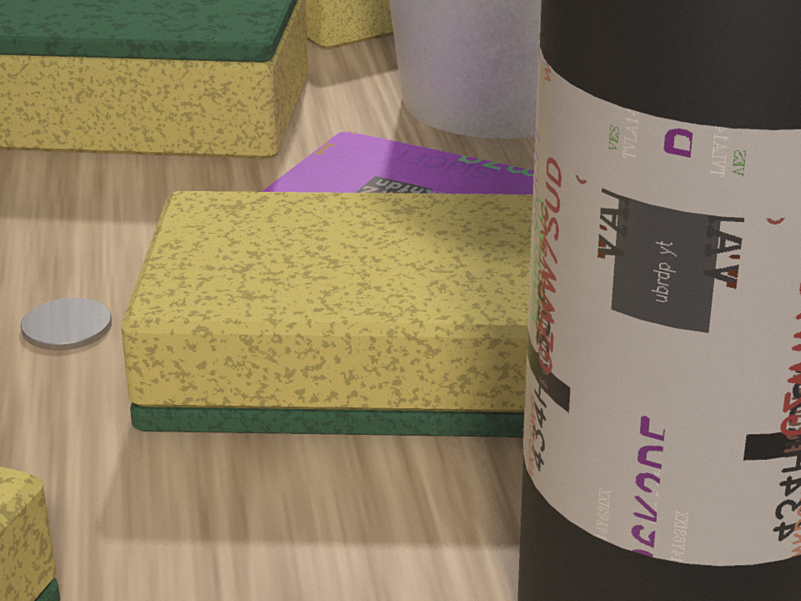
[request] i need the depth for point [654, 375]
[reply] I'd estimate 23.7 cm.
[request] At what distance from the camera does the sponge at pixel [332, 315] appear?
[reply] Around 34.1 cm.
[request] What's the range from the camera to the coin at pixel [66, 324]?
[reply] Somewhere near 38.9 cm.
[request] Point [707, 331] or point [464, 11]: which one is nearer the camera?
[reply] Point [707, 331] is the nearer one.
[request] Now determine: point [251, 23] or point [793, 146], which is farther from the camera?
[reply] Point [251, 23] is further.
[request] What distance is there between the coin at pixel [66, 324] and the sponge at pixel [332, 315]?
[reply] About 8.3 cm apart.
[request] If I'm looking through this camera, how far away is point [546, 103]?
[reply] That's 23.7 cm.
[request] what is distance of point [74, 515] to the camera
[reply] Roughly 32.8 cm.
